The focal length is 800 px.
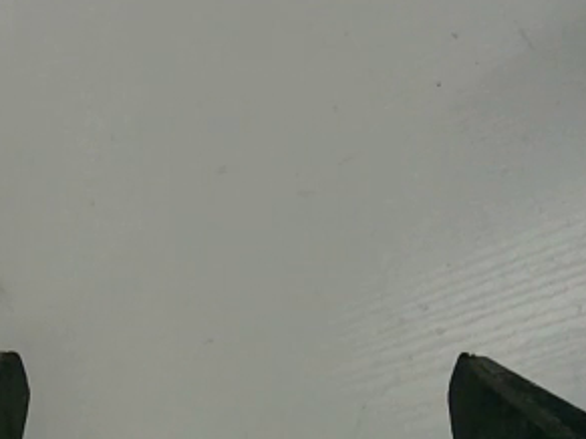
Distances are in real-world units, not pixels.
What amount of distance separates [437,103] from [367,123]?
1.27 inches

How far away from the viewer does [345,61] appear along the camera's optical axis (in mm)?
346

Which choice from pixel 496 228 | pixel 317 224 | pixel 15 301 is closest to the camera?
pixel 496 228

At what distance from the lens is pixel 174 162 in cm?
40.3

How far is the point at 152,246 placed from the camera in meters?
0.411

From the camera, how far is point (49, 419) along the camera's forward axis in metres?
0.455

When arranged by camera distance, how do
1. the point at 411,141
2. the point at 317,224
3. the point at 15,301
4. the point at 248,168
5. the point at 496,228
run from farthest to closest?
the point at 15,301
the point at 248,168
the point at 317,224
the point at 411,141
the point at 496,228

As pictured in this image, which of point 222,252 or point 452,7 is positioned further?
point 222,252

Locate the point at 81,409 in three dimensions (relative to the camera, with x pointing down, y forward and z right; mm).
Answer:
(108, 439, -120)

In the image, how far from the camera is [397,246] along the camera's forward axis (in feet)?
1.071

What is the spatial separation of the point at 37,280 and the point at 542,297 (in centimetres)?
30.0

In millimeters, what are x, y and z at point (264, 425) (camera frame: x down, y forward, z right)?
(95, 362, -13)

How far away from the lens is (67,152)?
1.495 feet

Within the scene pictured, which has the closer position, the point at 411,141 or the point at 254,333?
the point at 411,141

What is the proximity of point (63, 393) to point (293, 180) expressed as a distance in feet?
0.652

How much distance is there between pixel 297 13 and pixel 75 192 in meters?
0.171

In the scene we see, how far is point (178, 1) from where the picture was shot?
1.338 feet

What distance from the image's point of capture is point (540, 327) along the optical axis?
29.1 cm

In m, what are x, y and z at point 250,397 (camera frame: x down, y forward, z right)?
(0.083, 0.367, -0.020)

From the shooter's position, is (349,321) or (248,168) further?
(248,168)

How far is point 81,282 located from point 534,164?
10.26 inches

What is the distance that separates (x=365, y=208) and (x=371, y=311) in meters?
0.043

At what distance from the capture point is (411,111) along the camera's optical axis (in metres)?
0.326
